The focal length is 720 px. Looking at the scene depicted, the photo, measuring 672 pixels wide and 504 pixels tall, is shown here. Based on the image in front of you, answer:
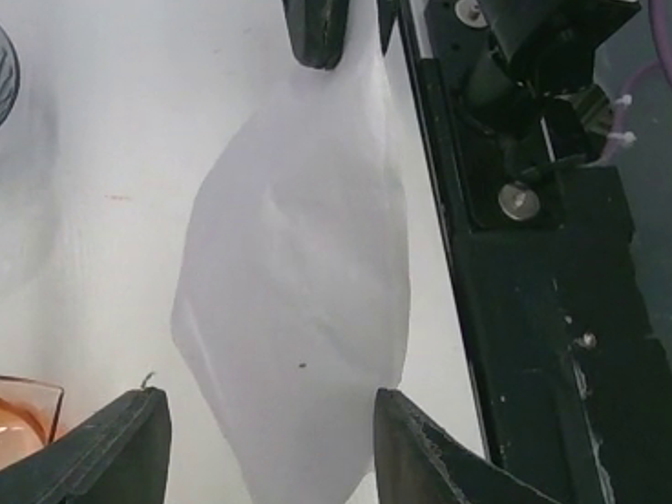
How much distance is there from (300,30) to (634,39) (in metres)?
0.536

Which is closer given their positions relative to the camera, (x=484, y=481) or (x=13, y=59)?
(x=484, y=481)

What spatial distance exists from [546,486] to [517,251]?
0.513 ft

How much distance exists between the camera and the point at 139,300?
0.422m

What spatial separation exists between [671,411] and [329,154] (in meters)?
0.406

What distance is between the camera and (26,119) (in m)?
0.457

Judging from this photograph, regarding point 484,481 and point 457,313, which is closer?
point 484,481

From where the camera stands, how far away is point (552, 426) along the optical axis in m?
0.445

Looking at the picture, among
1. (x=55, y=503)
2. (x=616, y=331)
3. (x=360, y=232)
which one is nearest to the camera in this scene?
(x=55, y=503)

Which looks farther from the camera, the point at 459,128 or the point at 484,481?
the point at 459,128

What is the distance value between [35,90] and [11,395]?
0.258m

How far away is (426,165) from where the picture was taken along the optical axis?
1.682 ft

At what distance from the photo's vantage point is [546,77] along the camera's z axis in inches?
17.50

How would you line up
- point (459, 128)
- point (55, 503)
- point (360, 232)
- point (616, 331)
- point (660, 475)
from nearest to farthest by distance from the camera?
point (55, 503)
point (360, 232)
point (660, 475)
point (616, 331)
point (459, 128)

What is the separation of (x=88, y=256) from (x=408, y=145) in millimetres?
232

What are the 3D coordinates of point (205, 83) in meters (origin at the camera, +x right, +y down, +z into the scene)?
(-0.090, -0.115, 0.498)

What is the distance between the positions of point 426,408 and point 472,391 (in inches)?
1.31

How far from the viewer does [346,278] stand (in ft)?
0.480

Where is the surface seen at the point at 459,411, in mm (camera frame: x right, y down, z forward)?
(75, 98, 437)

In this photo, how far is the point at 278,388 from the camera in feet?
0.525

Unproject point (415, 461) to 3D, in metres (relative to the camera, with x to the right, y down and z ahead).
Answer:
(0.011, 0.029, 0.098)

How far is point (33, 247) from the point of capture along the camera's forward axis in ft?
1.385

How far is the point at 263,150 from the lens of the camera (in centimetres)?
16.2
